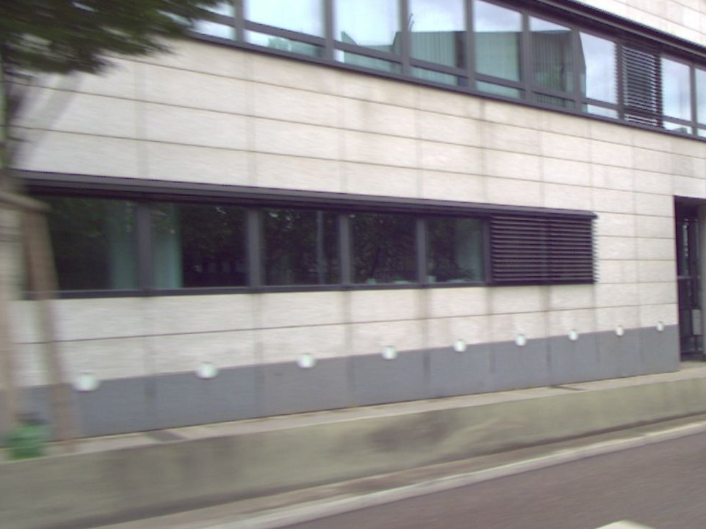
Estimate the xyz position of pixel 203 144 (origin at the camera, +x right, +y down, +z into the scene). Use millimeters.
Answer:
(-1997, -1588, 10486)

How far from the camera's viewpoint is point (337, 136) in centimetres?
1158

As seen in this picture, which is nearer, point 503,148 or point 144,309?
point 144,309

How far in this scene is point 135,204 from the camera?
9951 millimetres

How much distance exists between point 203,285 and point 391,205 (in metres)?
3.25

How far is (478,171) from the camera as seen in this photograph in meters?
13.0

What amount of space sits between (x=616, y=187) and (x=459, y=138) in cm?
441

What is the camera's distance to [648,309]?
1546 centimetres

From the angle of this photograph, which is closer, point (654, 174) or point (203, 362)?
point (203, 362)

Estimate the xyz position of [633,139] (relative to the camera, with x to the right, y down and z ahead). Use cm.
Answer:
(625, -272, 1546)

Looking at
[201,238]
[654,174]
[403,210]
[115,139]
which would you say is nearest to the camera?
[115,139]

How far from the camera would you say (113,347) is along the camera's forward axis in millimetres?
9739

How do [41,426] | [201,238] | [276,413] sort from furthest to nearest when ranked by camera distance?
[201,238] > [276,413] > [41,426]

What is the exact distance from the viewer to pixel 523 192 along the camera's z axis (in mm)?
13589

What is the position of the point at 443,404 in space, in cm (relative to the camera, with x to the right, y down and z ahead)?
(142, 212, 1126)

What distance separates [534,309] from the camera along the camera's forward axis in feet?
44.6

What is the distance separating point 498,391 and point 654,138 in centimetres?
736

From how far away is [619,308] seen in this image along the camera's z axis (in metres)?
15.0

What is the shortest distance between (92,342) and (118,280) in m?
1.13

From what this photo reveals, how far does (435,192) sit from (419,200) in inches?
17.6

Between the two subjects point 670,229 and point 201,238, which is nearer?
point 670,229

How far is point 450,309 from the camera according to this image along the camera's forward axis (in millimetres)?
12539

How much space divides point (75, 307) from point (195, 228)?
1183 centimetres
